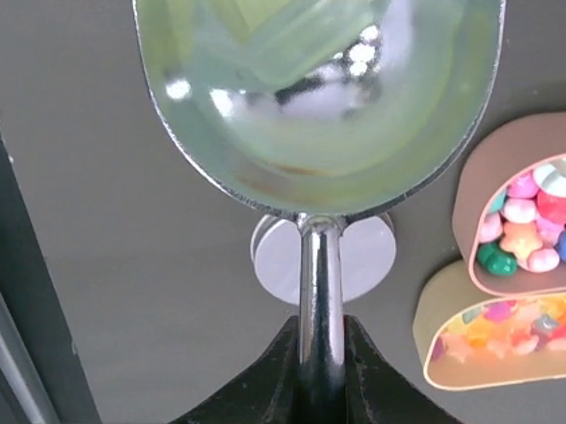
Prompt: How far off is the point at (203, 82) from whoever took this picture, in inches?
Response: 4.3 in

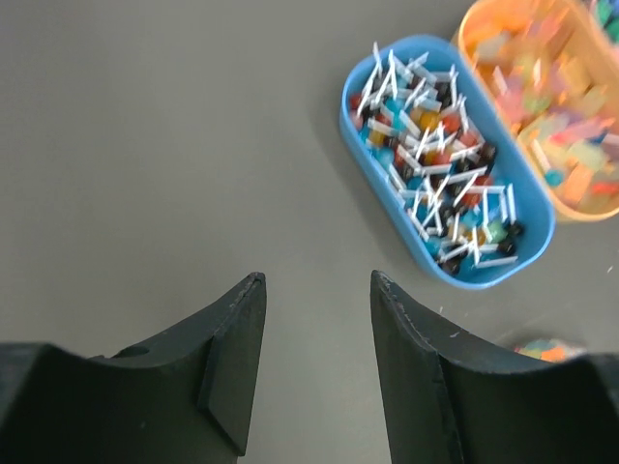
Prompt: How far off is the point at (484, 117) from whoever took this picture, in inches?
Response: 11.4 in

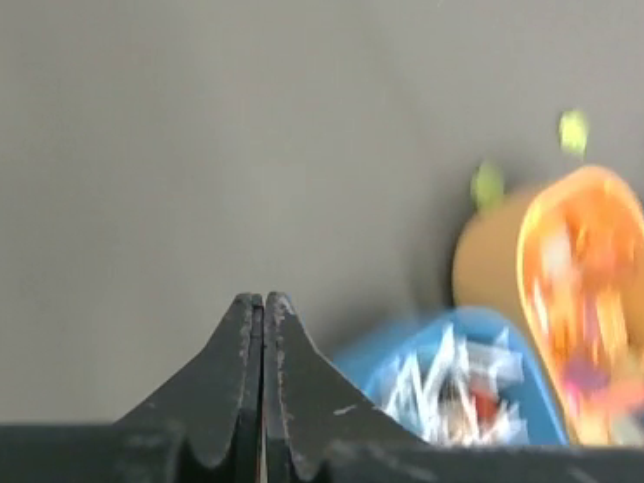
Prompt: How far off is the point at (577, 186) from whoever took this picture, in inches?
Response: 12.6 in

